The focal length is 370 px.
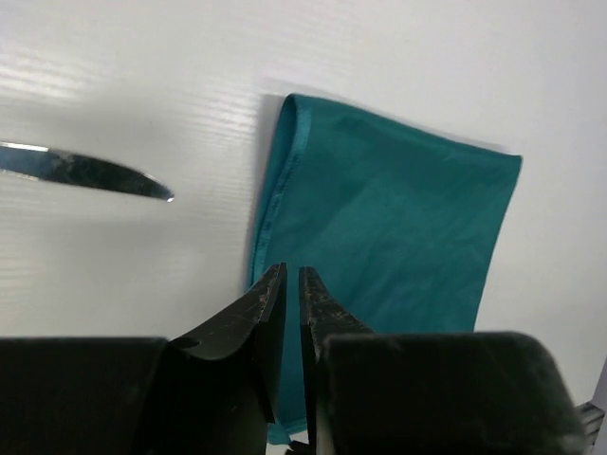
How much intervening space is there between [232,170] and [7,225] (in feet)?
0.39

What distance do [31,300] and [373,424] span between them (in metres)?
0.22

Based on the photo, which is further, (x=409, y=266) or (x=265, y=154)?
(x=409, y=266)

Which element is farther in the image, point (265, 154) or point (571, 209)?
point (571, 209)

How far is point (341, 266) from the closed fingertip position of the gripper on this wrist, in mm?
141

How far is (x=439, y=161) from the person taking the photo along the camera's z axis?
30.2 centimetres

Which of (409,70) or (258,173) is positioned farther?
(409,70)

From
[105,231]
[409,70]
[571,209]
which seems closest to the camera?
[105,231]

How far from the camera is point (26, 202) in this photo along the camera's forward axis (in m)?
0.18

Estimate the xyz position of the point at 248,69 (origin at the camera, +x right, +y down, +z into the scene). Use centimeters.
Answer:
(-3.4, -9.5, 21.5)

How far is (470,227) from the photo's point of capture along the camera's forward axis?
13.55 inches

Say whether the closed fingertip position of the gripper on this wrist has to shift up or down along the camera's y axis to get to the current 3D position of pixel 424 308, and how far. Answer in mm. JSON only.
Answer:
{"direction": "down", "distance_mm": 54}

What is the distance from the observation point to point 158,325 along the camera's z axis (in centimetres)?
23.0

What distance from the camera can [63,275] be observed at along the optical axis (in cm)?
19.7

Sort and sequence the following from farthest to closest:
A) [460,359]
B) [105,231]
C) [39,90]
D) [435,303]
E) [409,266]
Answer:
[435,303] > [409,266] > [105,231] > [39,90] > [460,359]

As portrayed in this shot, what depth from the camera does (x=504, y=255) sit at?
0.39 metres

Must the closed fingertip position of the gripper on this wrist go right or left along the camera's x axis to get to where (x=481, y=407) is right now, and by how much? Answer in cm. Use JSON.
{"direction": "right", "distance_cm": 2.0}

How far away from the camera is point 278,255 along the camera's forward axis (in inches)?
10.10

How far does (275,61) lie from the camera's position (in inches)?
8.73

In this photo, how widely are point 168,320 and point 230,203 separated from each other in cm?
8.4

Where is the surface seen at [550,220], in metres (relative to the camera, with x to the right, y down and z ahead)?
(0.277, -0.014, 0.416)

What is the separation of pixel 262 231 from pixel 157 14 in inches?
5.24

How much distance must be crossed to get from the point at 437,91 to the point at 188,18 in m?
0.19

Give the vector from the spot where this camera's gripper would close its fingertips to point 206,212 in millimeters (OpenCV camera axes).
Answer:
(-55, -28, 76)

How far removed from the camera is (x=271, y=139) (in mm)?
234

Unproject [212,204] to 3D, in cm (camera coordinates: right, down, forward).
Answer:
(-5.7, -1.7, 22.7)

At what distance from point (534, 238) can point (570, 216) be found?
7.0cm
